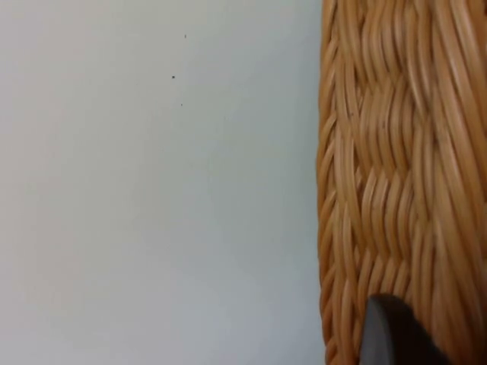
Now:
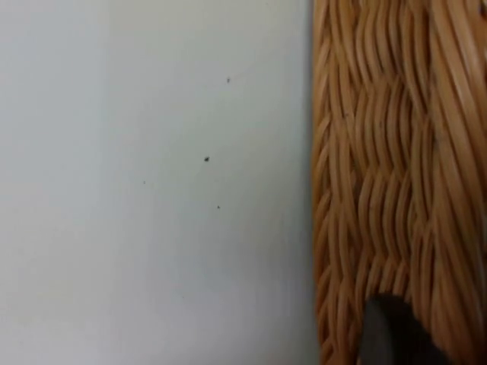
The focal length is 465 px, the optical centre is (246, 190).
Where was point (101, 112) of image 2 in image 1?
[118, 45]
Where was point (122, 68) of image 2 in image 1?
[129, 25]
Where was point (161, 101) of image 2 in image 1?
[150, 43]
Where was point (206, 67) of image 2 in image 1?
[177, 26]
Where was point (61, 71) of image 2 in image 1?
[98, 25]
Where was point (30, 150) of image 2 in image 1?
[84, 61]
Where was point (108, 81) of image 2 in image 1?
[122, 31]
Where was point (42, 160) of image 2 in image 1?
[89, 66]
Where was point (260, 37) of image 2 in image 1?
[210, 11]
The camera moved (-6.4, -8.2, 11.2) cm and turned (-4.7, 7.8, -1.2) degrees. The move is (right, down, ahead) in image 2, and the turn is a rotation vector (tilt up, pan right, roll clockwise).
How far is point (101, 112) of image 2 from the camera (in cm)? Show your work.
Same point in image 1: (118, 45)
Lens distortion: small
Without the rotation = (118, 45) rotated by (4.7, -7.8, 1.2) degrees = (45, -10)
Disparity in y = -10 − 112 = -122 px
Pixels from centre = -10 − 190 = -200 px
Depth = (focal length × move down − pixels from centre × move ahead) / disparity = (465 × (-8.2) − (-200) × 11.2) / (-122) = (-3813 − (-2240)) / (-122) = -1573 / (-122) = 12.9 cm
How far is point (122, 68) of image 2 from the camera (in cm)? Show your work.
Same point in image 1: (129, 25)
Lens distortion: small
Without the rotation = (129, 25) rotated by (4.7, -7.8, 1.2) degrees = (58, -32)
Disparity in y = -32 − 68 = -100 px
Pixels from centre = -32 − 190 = -222 px
Depth = (focal length × move down − pixels from centre × move ahead) / disparity = (465 × (-8.2) − (-222) × 11.2) / (-100) = (-3813 − (-2486.4)) / (-100) = -1326.6 / (-100) = 13.3 cm
